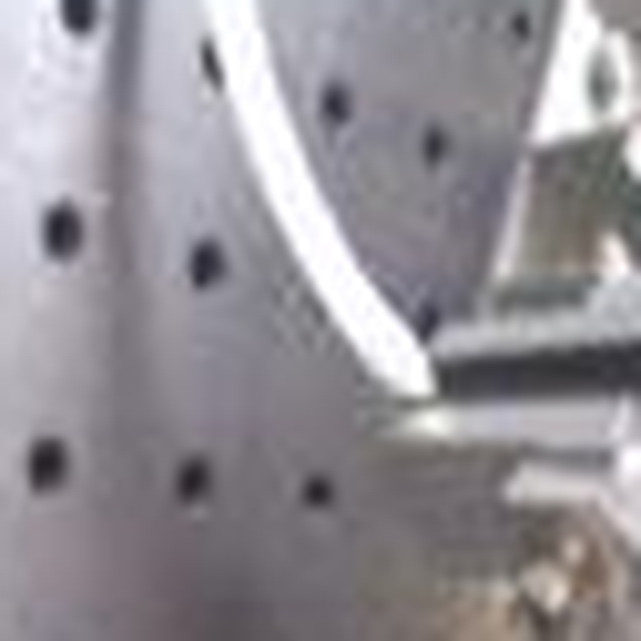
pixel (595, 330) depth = 12.2 centimetres
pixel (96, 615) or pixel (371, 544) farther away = Pixel (371, 544)
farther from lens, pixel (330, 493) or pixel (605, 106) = Pixel (605, 106)
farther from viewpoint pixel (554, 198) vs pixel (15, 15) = Pixel (554, 198)
